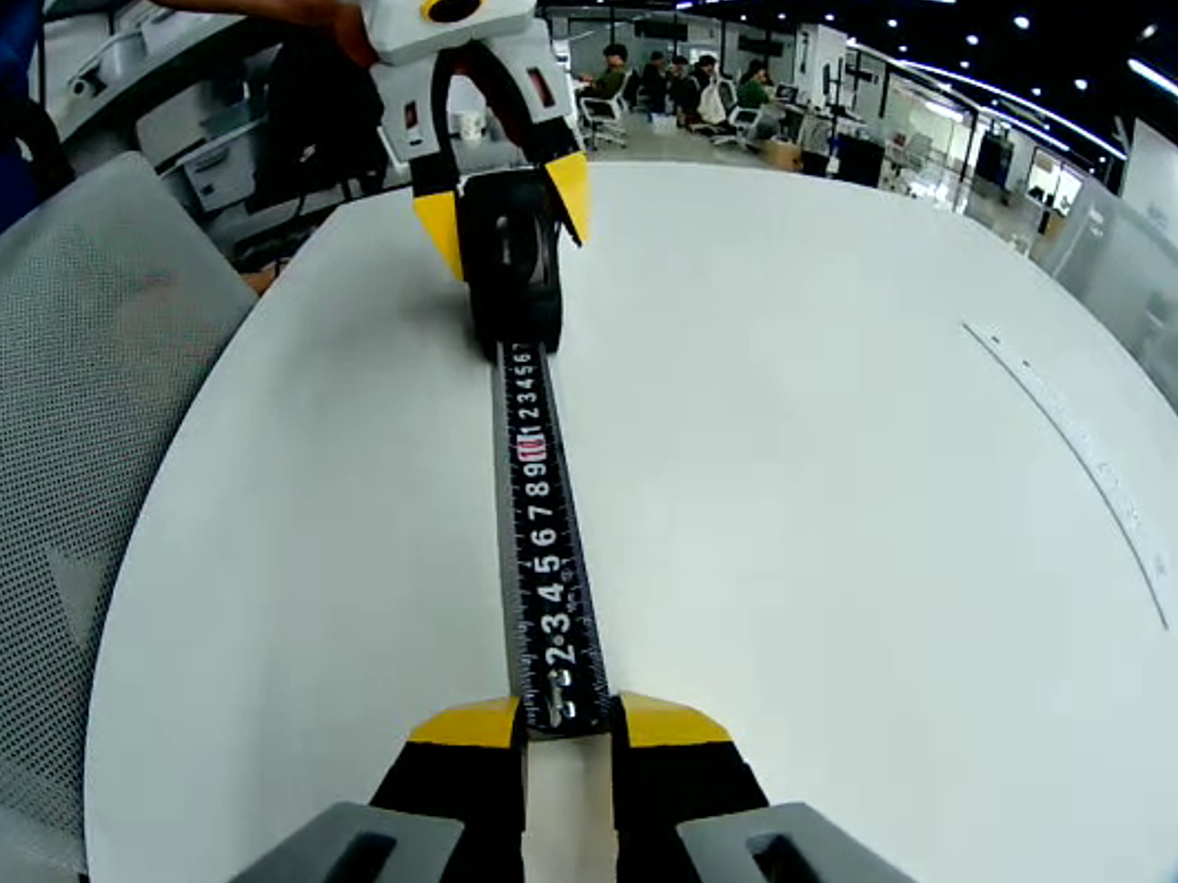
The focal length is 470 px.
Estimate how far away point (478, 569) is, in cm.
15.9
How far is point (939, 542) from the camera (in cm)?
15.0
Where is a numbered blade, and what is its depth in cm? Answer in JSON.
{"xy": [562, 677], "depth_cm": 11.5}
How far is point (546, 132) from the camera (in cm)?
18.8
